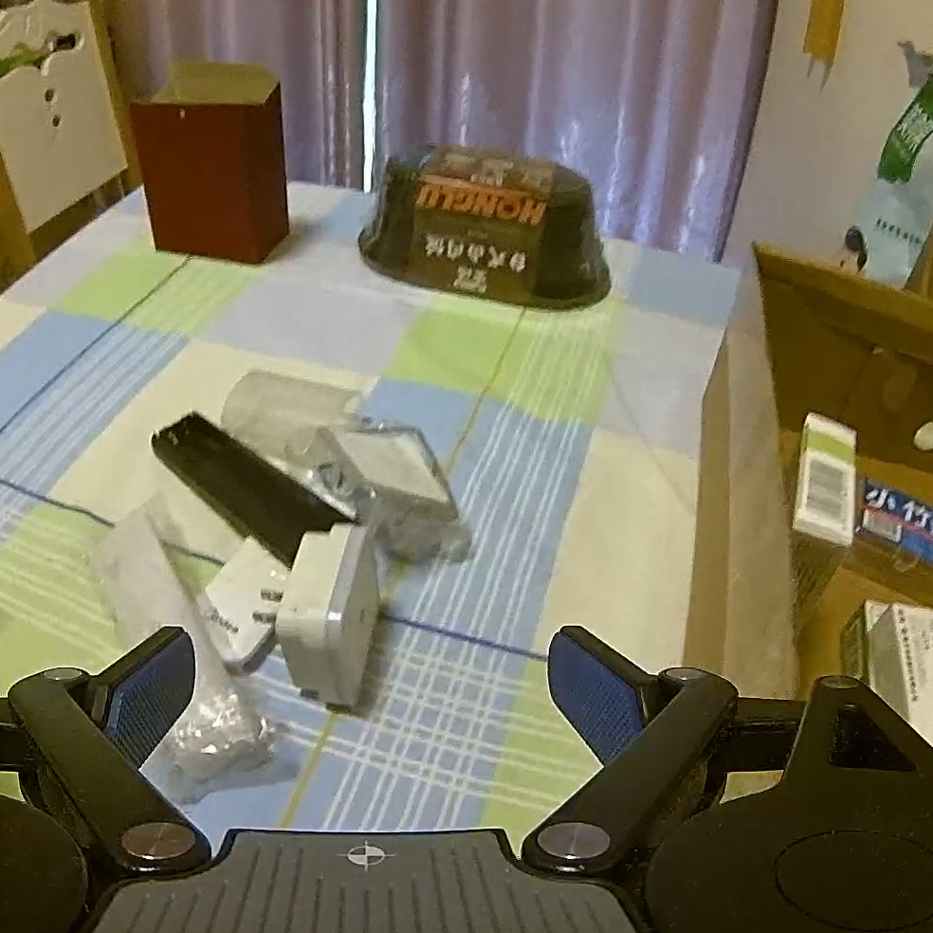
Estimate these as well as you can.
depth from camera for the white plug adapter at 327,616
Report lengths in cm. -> 26.7
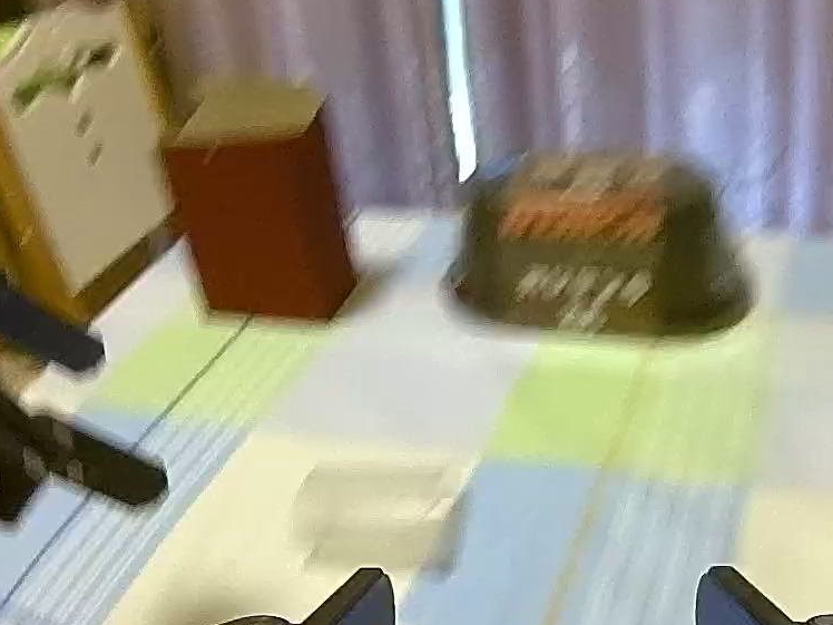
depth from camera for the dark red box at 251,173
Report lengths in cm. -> 49.3
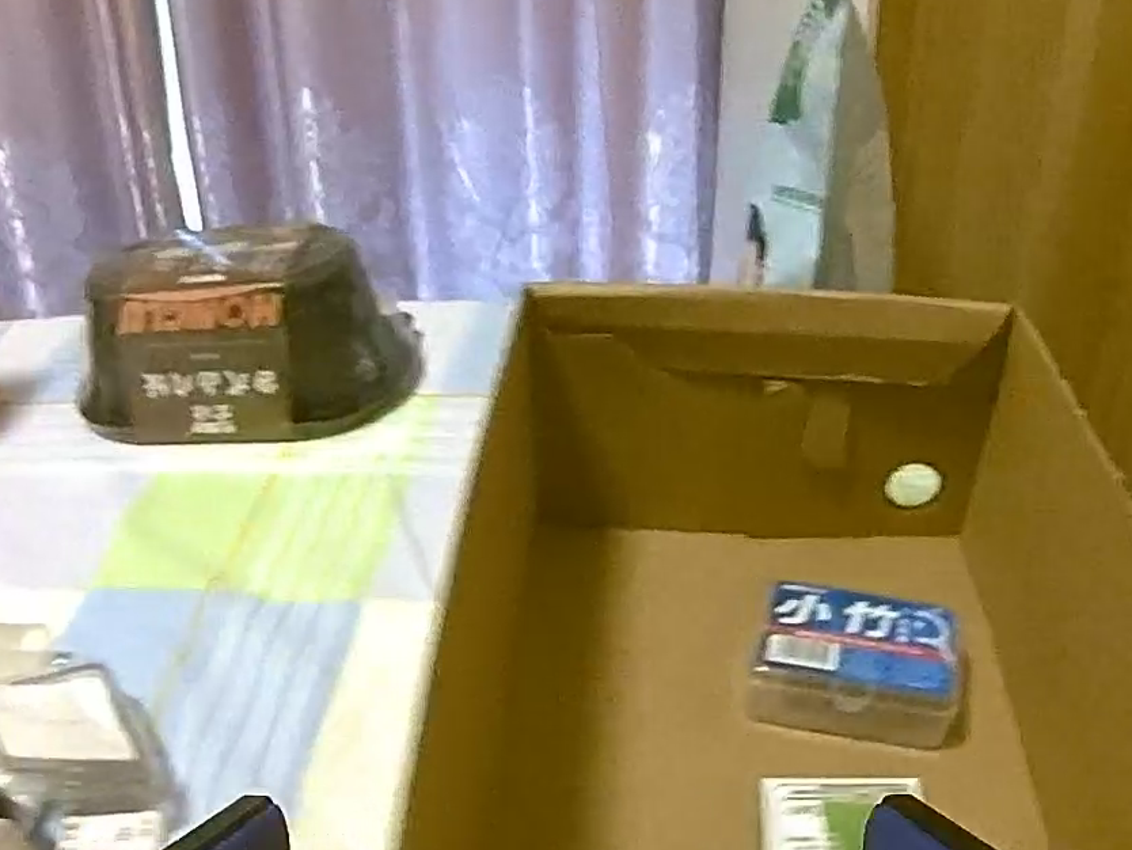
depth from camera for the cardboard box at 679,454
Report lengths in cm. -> 44.7
